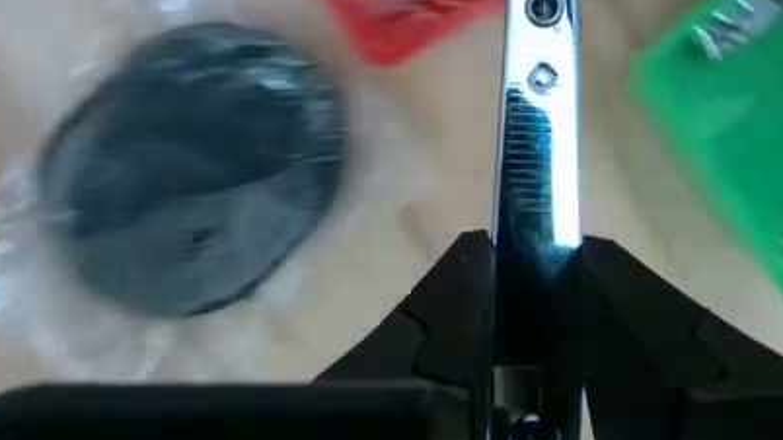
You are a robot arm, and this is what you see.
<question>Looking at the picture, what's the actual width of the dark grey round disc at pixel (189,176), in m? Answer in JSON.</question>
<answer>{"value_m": 0.097}</answer>
